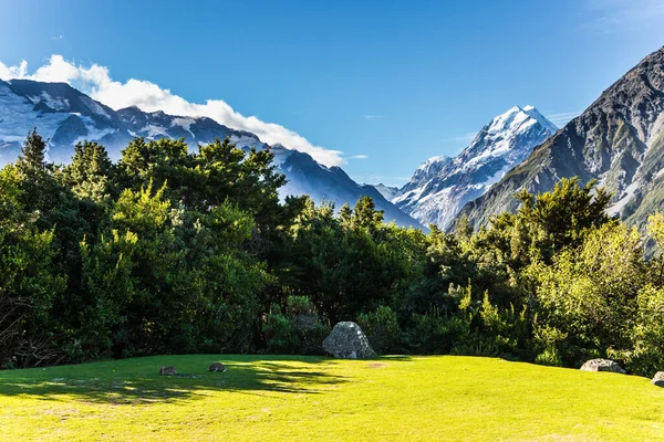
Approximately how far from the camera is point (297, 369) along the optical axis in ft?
59.0

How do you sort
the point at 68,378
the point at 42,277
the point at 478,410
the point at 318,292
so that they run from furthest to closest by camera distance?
1. the point at 318,292
2. the point at 42,277
3. the point at 68,378
4. the point at 478,410

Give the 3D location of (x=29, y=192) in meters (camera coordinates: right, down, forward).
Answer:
(-18.73, -1.75, 27.69)

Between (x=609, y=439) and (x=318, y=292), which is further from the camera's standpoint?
(x=318, y=292)

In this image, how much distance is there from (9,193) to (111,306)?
7.73m

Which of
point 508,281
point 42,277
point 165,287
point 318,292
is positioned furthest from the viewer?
point 318,292

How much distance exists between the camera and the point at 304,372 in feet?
56.1

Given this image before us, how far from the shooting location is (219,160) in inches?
1900

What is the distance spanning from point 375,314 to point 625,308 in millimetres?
14966

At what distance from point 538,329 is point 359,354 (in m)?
13.3

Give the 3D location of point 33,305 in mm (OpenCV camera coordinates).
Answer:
(-14382, 4082, 21578)

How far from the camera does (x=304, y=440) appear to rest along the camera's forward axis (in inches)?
327

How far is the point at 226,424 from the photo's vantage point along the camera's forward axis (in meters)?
9.23

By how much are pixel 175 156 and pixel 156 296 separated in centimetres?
2156

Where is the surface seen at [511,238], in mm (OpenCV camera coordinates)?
(15158, 1446, 37719)

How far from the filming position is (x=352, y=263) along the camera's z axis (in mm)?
38594

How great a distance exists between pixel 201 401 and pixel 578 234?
3652 cm

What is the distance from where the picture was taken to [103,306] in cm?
2355

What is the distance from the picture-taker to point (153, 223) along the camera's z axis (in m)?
28.2

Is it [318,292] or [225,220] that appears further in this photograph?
[318,292]

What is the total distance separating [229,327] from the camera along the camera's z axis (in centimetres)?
2816

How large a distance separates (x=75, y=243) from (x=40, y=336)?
18.7 ft

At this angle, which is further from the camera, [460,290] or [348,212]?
[348,212]
